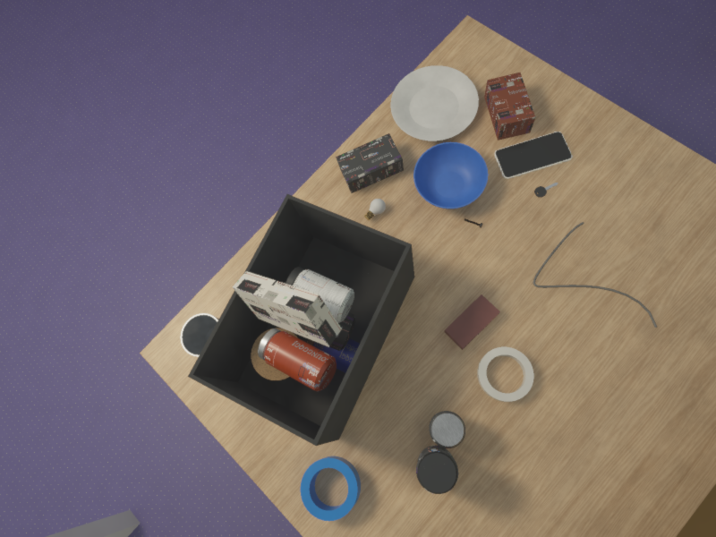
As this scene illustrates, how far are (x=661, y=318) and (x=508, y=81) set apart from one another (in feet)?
1.985

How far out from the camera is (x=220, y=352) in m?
0.936

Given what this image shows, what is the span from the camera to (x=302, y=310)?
777 mm

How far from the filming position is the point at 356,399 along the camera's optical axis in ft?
3.344

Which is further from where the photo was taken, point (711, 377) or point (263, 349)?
point (711, 377)

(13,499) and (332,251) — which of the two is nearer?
(332,251)

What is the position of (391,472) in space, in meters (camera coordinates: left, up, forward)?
(-0.067, -0.406, 0.985)

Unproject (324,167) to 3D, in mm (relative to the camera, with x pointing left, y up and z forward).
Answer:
(82, 245, 1200)

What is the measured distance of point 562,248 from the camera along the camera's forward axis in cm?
106.6

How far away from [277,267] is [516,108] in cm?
63.7

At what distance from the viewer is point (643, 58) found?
74.54 inches

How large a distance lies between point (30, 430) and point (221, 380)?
1298mm

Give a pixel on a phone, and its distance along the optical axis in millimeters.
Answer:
[532, 155], 1127 millimeters

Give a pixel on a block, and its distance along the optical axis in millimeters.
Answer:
(472, 321), 1019 millimeters

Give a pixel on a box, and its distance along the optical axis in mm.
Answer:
[288,307], 795 mm

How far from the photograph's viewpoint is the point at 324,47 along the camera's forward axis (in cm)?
211.1

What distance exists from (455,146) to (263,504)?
1.282 m

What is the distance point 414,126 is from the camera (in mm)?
1189

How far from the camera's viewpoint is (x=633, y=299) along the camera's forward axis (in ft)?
3.319

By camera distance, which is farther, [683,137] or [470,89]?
[683,137]

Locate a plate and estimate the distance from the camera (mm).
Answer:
(434, 103), 1205 mm
